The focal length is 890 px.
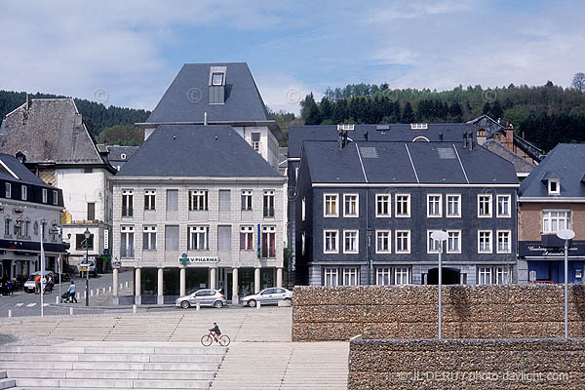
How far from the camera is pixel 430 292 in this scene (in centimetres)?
4456

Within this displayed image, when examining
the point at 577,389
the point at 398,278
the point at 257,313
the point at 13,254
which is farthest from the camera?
the point at 13,254

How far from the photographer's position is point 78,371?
3712cm

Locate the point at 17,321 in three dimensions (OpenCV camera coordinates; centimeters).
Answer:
(-1476, 677, 4791)

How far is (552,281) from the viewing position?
202 ft

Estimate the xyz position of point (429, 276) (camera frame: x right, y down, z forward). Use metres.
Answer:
(9.19, 5.46, 60.00)

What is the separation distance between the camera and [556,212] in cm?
6150

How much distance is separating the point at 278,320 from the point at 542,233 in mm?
22659

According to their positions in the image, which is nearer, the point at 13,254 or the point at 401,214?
the point at 401,214

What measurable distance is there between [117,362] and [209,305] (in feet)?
57.1

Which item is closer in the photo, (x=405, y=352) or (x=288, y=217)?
(x=405, y=352)

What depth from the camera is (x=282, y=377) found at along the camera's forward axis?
1411 inches

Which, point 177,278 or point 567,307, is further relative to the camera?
point 177,278

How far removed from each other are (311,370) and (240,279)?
24.3 metres

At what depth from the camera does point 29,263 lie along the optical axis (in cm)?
7838

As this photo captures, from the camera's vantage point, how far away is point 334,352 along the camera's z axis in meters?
40.2

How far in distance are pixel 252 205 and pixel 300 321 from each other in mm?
17089

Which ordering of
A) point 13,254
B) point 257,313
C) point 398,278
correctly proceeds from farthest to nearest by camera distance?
point 13,254
point 398,278
point 257,313

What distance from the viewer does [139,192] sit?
60.0 metres

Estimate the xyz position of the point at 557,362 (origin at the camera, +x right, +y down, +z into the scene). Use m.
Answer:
(9.10, 5.75, 30.72)

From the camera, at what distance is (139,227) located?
59.6m

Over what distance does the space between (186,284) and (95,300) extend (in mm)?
6427

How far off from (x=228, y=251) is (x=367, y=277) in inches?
370
